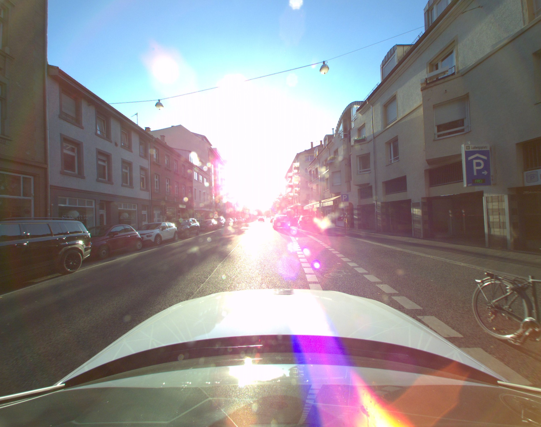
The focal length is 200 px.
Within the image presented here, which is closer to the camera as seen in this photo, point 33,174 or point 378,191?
point 33,174

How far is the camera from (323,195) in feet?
98.3

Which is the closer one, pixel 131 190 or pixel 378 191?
pixel 378 191

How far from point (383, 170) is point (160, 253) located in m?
15.3

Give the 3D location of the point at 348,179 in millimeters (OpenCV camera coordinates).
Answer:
(8213, -3586, 22266)

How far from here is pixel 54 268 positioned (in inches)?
233

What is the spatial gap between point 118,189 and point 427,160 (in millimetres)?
20345

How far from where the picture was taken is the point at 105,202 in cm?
1487

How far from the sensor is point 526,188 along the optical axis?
7.52 metres

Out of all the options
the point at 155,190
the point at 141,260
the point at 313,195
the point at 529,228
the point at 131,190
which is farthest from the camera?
the point at 313,195

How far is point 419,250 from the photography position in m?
8.31

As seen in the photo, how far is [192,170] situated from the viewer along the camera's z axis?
105 ft

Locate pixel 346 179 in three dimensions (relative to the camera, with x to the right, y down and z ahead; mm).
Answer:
(7787, -3501, 21965)

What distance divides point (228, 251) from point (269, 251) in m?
1.85

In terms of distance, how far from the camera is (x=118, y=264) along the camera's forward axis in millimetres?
7408

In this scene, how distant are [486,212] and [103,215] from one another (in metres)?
21.9

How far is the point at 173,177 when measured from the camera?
82.4 ft

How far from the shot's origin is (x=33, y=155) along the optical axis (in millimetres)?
9874

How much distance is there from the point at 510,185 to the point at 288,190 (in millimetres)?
65408

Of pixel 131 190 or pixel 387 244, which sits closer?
pixel 387 244

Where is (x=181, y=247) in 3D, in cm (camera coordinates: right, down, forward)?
(-509, 193, 1114)

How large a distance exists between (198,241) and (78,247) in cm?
721

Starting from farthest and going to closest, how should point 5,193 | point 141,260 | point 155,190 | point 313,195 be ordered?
1. point 313,195
2. point 155,190
3. point 5,193
4. point 141,260
